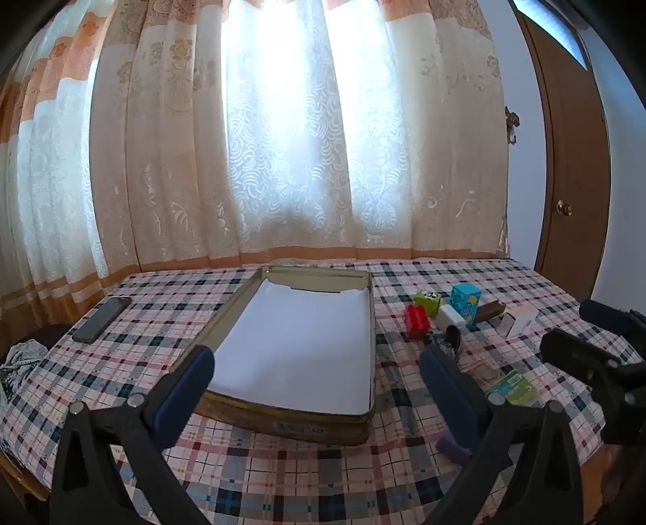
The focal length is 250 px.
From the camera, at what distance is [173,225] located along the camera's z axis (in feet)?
1.75

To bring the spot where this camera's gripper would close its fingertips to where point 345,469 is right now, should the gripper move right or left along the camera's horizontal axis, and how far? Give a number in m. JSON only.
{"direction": "right", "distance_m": 0.026}

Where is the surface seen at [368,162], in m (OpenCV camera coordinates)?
(0.116, -0.253, 0.500)

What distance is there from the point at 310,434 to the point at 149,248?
2.011ft

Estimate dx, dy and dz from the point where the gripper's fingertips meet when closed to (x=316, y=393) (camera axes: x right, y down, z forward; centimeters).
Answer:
(0.1, 8.7, 10.6)

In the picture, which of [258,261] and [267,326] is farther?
[258,261]

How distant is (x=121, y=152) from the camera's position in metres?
0.42

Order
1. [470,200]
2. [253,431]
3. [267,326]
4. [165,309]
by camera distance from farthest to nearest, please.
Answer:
[470,200], [165,309], [267,326], [253,431]

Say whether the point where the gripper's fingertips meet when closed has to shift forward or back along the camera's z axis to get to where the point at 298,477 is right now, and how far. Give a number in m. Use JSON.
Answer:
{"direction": "forward", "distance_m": 0.024}

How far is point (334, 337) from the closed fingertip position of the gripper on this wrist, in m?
0.20

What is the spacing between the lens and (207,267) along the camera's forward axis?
0.59 m

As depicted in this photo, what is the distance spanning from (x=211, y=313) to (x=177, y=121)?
17.38 inches

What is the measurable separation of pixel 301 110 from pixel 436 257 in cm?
49.9

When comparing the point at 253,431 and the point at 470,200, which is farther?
the point at 470,200

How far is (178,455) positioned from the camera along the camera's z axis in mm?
159

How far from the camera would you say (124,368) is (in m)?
0.25

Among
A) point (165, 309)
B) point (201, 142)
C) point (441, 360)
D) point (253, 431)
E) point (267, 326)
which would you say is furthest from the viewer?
point (201, 142)

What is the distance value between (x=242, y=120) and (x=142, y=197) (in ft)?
1.04

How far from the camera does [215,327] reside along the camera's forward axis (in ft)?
0.97

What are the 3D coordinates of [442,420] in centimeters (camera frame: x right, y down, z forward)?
(12.8, 14.6, 19.4)

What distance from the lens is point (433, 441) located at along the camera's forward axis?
6.88 inches

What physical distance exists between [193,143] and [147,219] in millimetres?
227

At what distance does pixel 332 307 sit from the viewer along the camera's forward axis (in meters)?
0.40

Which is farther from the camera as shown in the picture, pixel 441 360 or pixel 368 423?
pixel 368 423

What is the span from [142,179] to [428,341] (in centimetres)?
68.5

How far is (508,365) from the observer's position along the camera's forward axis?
0.793 feet

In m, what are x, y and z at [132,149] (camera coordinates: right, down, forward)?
(-0.456, -0.316, 0.427)
